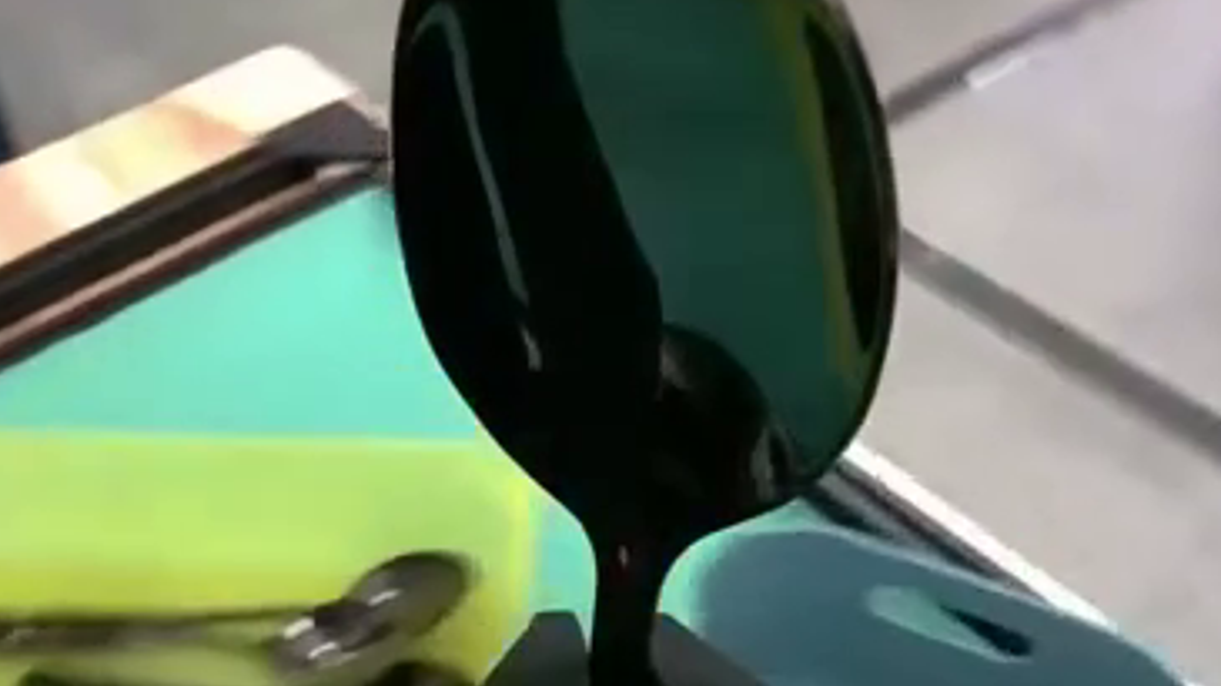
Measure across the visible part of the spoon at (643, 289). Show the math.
Real span ≈ 3.7 cm
Edge pixels: (442, 368), (895, 193)
Span in the image = √((895 − 442)² + (368 − 193)²) = 486 px
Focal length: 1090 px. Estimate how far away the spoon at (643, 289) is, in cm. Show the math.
Distance = focal length × real span / span in the image = 1090 × 3.7 / 486 = 8.3 cm
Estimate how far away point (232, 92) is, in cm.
61.9
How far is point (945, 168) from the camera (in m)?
1.933
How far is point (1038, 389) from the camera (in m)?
1.619
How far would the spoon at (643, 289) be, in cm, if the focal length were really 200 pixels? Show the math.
Distance = focal length × real span / span in the image = 200 × 3.7 / 486 = 1.5 cm
